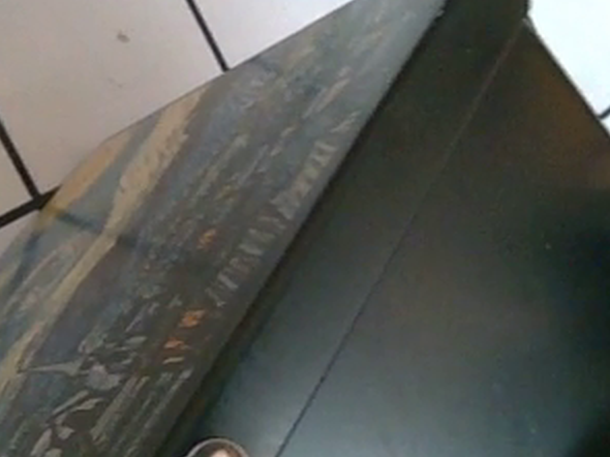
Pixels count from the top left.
Prompt: Judging by depth only, is the painted lid seen at (x=147, y=298) nearer to the viewer than the surface at (x=371, y=429)? Reply YES or NO.
Response: NO

Prompt: Judging by depth only, is the surface at (x=189, y=5) nearer to the viewer than the surface at (x=447, y=360)? Reply YES or NO.
Response: NO

Prompt: Judging by depth only, is the surface at (x=240, y=439) nearer to the viewer than the surface at (x=594, y=307)? Reply YES or NO.
Response: YES

Prompt: i need the depth for the surface at (x=230, y=214)
Tell me briefly.
Response: The depth is 14.5 cm.

Prompt: Estimate the camera's range to the surface at (x=385, y=21). Tell me briefly.
Response: The depth is 15.9 cm.

Prompt: Distance from the surface at (x=385, y=21) to the painted lid seen at (x=147, y=298)? Tell me briefly.
Response: About 6.9 cm, straight-line.

